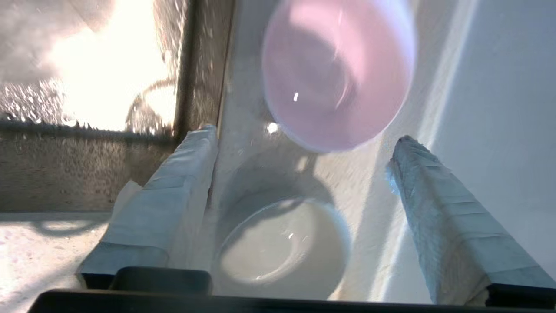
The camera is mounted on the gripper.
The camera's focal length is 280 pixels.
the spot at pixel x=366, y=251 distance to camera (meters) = 0.30
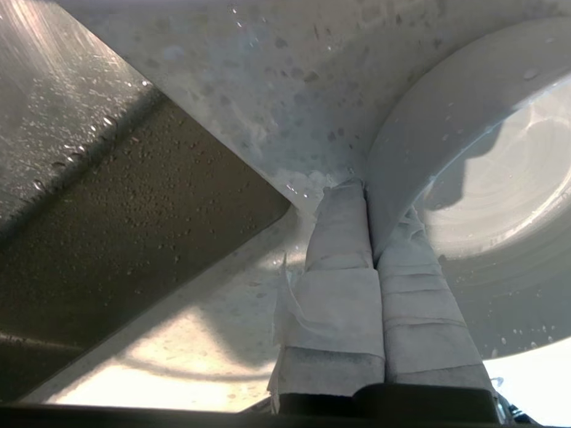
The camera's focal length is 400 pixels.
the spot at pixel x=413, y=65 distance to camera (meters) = 0.12
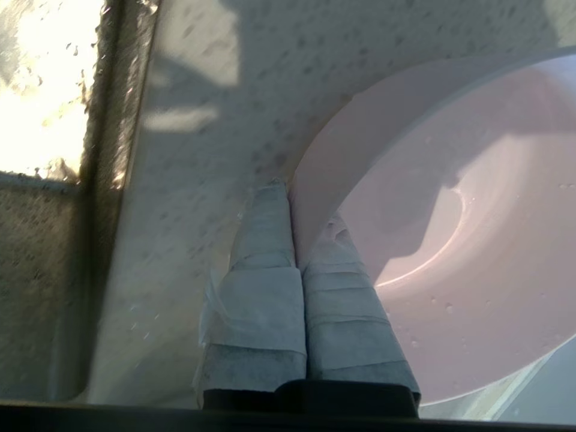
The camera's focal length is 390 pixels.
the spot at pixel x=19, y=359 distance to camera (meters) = 0.18
